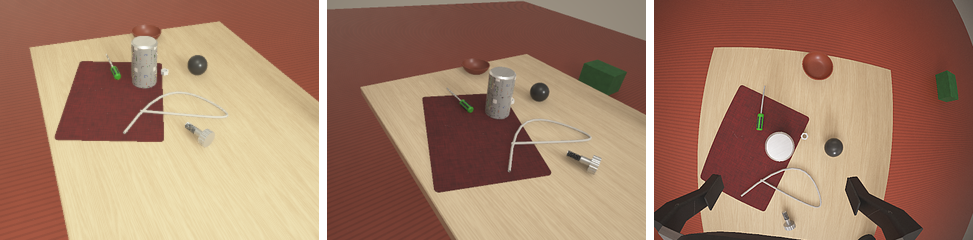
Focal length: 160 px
Report the depth value at the screwdriver seen at 761,114. 428 millimeters.
Depth reading at the ball seen at 833,147? 429 millimeters.
Based on this photo, what's the distance between the bowl seen at 817,65 and the nut seen at 806,137? 231 millimeters.
I need to know which is nearer the camera, pixel 664,188 or pixel 914,51. Pixel 664,188.
Depth of the bowl seen at 817,65 from the viewer? 491 millimeters.
